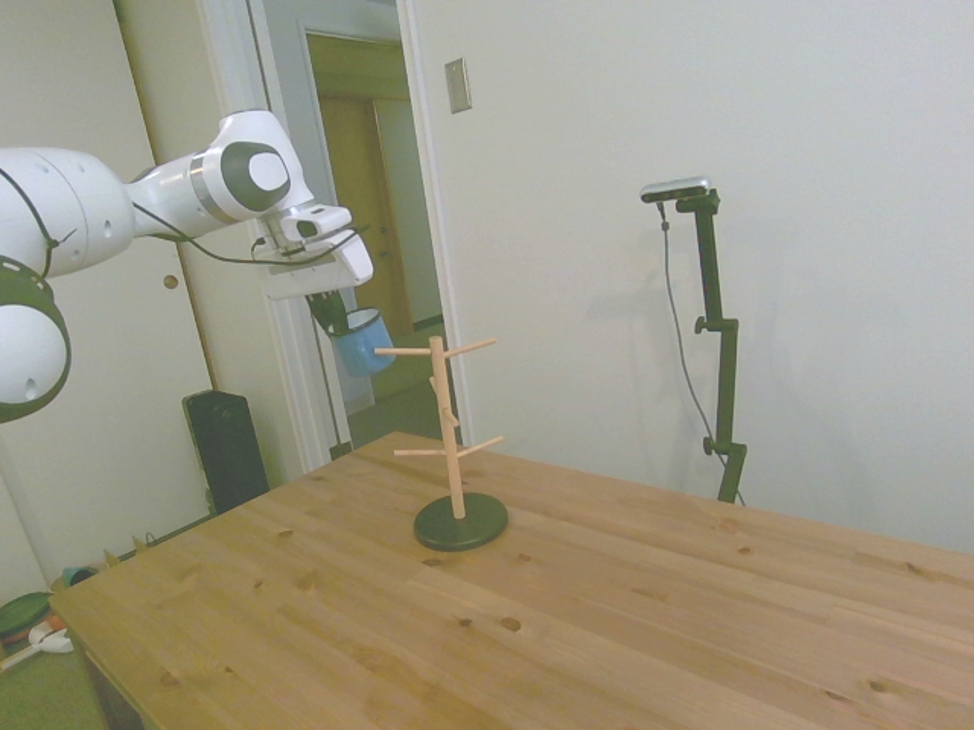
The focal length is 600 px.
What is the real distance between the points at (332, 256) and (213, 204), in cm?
16.4
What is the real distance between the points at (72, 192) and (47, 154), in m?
0.04
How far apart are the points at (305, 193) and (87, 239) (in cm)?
34.7
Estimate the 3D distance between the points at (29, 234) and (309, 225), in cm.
36.2
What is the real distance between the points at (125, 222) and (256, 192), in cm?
19.6
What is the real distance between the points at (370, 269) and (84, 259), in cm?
36.8
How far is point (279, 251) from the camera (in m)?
0.87
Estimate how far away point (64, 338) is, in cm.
44.8
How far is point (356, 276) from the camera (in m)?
0.83
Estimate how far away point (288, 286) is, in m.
0.90
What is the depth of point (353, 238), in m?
0.83
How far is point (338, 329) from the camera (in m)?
0.90
